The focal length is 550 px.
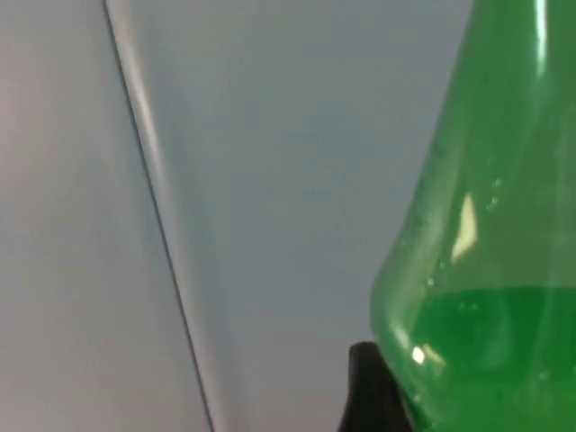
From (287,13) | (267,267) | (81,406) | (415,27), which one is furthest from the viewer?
(81,406)

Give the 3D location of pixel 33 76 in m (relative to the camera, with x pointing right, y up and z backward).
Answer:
(-0.157, 0.096, -0.343)

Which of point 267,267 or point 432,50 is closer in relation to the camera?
point 432,50

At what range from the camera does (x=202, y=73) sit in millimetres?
300

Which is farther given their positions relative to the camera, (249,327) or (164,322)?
(164,322)

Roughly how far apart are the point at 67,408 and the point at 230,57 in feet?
0.967

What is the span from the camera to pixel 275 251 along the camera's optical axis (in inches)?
12.17

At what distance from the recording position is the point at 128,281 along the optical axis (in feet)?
1.181

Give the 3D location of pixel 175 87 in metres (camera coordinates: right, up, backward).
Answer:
(-0.063, 0.081, -0.309)

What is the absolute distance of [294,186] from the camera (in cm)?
29.4

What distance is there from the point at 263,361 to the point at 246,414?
0.044m

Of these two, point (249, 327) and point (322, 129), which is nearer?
point (322, 129)

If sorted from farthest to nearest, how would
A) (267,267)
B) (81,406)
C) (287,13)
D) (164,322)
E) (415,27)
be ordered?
(81,406)
(164,322)
(267,267)
(287,13)
(415,27)

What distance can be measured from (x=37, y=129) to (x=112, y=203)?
70mm

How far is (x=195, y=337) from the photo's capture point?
35.2 cm

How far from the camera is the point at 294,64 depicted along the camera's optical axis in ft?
0.920

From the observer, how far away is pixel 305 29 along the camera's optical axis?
0.272 m

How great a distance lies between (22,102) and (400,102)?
24.1 cm

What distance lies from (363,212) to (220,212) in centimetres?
8.5

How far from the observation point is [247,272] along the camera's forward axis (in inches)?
12.63

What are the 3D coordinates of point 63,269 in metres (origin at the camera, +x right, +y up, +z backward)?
(-0.154, -0.026, -0.380)

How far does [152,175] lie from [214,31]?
0.302 feet

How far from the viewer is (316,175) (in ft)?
0.943
